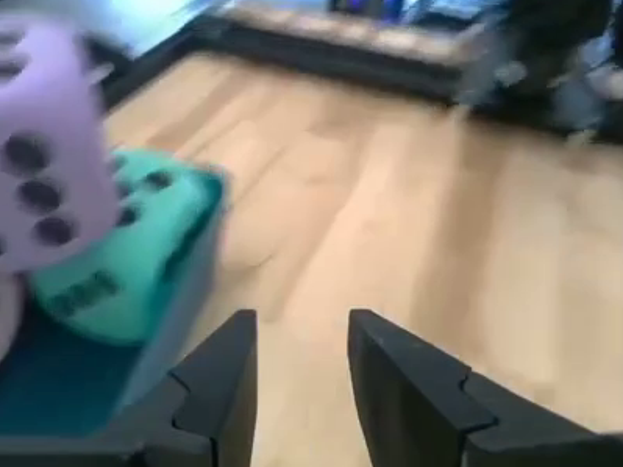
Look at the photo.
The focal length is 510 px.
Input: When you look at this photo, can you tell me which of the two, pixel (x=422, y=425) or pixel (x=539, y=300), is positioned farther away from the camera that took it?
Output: pixel (x=539, y=300)
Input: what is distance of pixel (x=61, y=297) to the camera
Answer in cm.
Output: 25.7
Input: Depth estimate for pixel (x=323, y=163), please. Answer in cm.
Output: 43.3
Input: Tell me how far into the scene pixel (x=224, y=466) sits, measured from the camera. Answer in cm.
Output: 6.1
